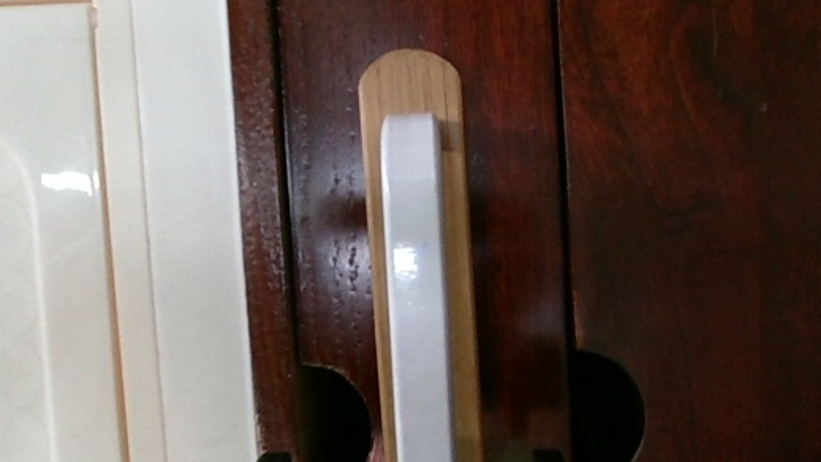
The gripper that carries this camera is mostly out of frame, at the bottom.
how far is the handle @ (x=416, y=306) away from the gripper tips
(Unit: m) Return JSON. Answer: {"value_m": 0.043}
